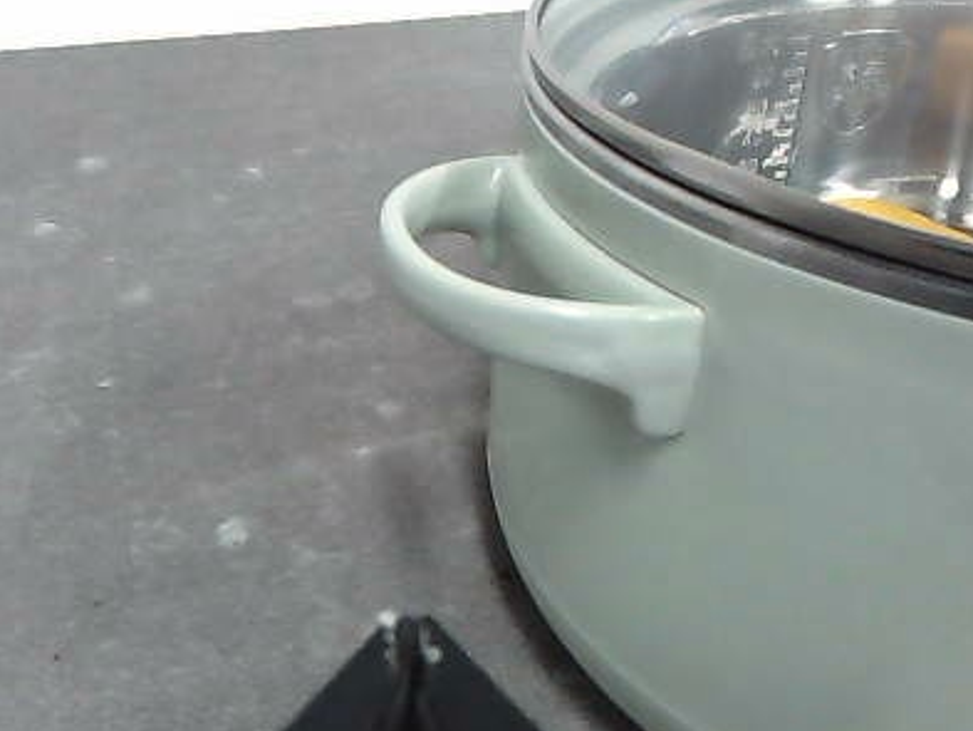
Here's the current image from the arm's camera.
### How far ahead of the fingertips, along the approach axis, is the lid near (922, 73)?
Around 21.6 centimeters forward.

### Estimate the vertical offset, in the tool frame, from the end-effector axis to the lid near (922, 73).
It's 5.4 centimeters up in the gripper's frame.

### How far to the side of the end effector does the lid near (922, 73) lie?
Close to 14.3 centimeters to the right.

